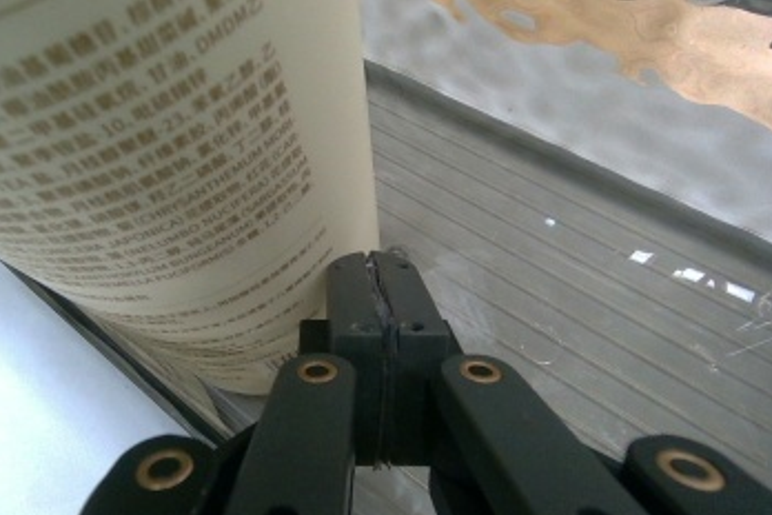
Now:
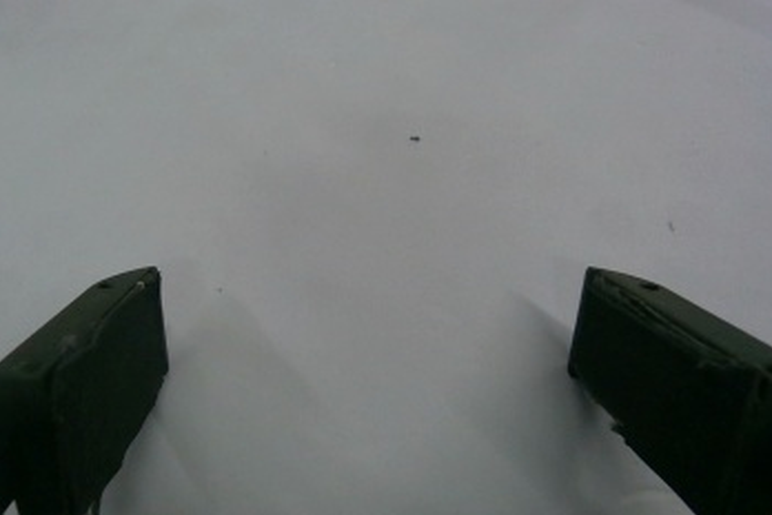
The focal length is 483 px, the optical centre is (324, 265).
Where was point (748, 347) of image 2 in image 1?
on the gripper
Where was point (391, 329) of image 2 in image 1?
out of view
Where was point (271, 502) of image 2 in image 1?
out of view
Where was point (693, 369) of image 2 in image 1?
on the gripper
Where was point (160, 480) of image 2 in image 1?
out of view
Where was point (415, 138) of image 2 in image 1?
out of view
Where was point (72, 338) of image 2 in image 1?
on the gripper
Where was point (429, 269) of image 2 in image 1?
out of view
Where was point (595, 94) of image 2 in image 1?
out of view
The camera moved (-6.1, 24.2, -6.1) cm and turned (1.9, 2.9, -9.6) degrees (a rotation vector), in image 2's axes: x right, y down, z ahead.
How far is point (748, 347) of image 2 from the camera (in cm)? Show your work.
Match in image 1: it moves with the camera, so can't triangulate
Depth ≈ 6.2 cm
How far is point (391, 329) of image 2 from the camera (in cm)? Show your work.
Match in image 1: out of view, so can't triangulate
Depth ≈ 10.4 cm
